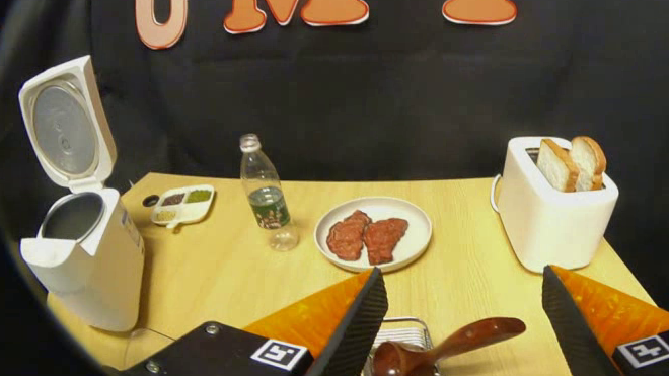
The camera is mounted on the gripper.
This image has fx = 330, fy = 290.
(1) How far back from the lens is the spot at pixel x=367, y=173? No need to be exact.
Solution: roughly 0.82 m
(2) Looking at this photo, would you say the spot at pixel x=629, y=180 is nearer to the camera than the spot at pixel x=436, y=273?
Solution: no
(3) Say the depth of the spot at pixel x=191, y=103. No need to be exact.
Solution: roughly 0.86 m
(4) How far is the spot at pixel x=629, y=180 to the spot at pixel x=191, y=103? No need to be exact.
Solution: roughly 1.27 m
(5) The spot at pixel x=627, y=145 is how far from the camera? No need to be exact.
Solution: roughly 0.58 m
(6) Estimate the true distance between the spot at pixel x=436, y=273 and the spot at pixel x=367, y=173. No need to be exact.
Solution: roughly 0.40 m
